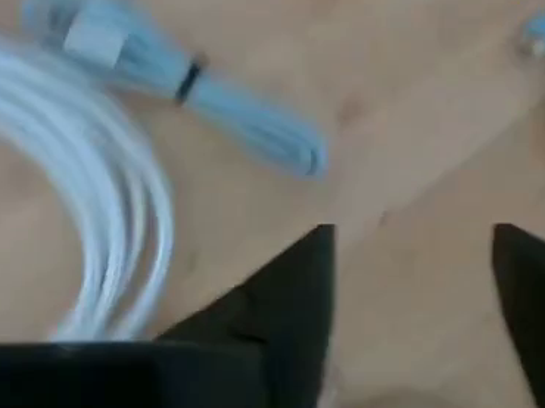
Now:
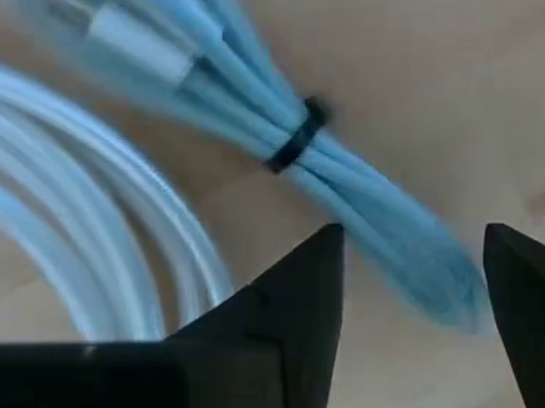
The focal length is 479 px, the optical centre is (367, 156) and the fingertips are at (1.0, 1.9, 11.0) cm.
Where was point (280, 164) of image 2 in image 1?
[180, 100]
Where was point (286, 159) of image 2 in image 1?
[182, 98]
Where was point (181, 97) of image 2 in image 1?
[117, 74]
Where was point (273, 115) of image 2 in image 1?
[169, 76]
